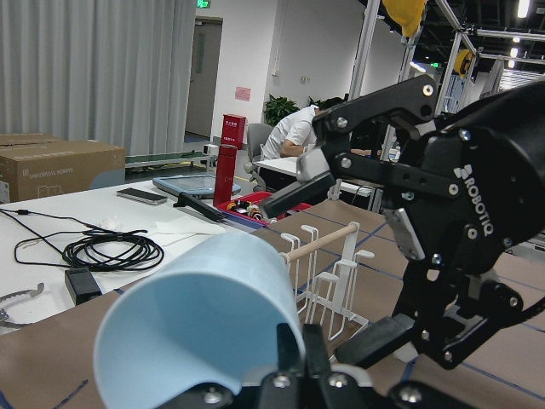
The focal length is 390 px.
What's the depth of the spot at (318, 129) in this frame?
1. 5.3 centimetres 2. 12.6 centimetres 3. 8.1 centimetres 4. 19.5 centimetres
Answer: 4
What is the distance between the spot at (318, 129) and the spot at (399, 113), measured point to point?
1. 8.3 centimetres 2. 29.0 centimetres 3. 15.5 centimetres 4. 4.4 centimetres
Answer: 4
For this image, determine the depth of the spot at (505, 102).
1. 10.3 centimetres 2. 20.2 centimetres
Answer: 2
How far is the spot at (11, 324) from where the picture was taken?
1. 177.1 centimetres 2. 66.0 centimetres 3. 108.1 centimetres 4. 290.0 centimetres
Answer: 2
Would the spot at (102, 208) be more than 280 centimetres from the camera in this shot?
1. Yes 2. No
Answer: 2
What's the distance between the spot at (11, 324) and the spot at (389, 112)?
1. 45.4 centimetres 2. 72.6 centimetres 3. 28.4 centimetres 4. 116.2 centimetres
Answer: 2
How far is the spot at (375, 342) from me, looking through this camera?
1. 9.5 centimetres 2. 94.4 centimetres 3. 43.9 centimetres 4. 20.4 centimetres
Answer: 4
